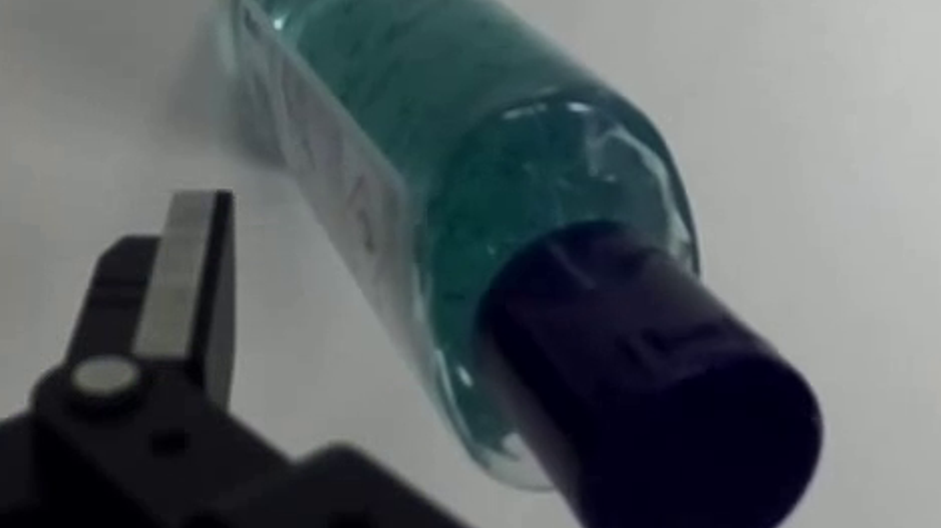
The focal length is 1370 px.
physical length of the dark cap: 3.3 centimeters
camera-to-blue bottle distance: 13.8 centimeters
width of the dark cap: 2.2 centimeters
